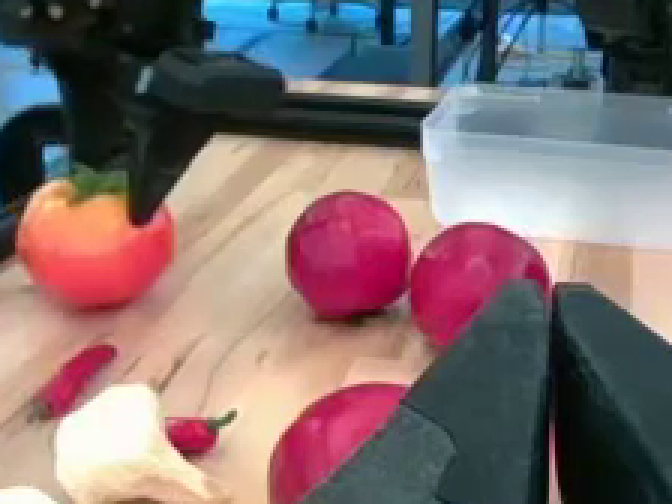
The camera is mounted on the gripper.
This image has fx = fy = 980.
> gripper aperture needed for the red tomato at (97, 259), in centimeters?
7.2 cm
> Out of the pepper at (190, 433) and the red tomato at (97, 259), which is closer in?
the pepper
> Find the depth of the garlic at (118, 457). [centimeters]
35.2 cm
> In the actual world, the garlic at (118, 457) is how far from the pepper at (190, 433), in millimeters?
43 mm
